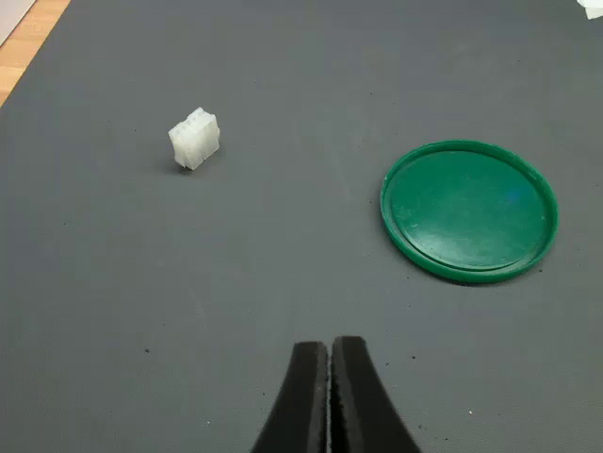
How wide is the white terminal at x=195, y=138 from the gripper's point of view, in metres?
0.030 metres
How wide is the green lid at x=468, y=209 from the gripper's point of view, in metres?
0.086 metres
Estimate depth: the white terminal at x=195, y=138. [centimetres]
31.6 centimetres
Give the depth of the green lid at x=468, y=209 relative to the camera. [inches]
11.5 inches
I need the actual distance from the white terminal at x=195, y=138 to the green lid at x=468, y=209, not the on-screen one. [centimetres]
15.1 centimetres
